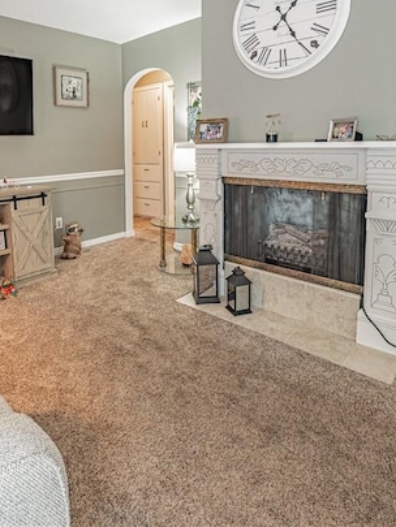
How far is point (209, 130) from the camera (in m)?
3.260
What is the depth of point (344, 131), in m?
2.568
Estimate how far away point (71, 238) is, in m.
4.781
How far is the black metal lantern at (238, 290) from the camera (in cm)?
315.6
